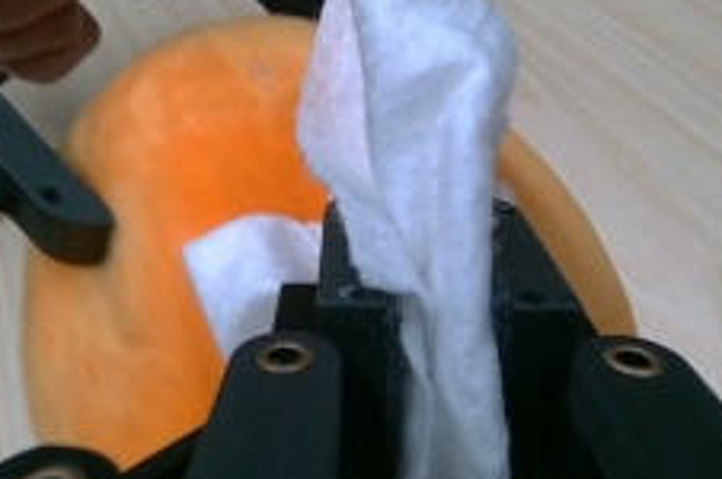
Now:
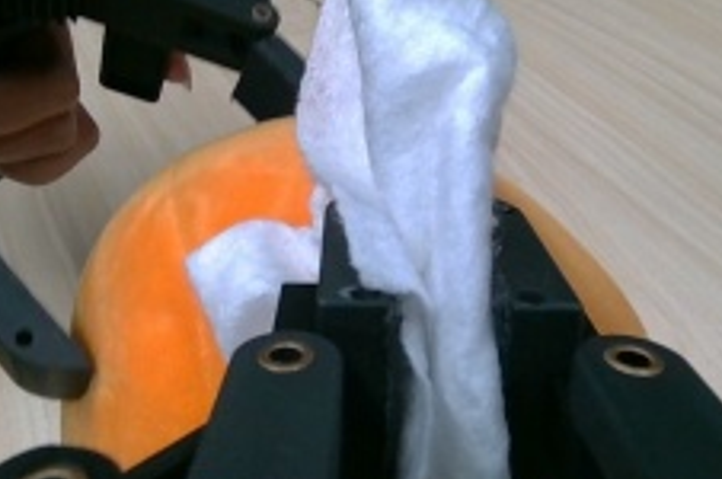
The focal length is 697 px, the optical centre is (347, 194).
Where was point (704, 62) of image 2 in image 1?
out of view
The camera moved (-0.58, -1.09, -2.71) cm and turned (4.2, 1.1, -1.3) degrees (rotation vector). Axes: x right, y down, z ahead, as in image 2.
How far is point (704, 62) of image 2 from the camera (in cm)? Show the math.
Match in image 1: out of view, so can't triangulate
Depth ≈ 33.8 cm
